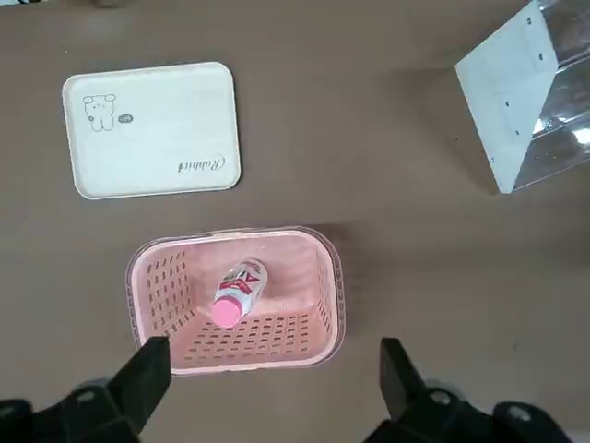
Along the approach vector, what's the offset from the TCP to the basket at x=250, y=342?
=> approx. 15.6 in
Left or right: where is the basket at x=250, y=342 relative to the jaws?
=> left
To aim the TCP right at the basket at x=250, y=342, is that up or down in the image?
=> down
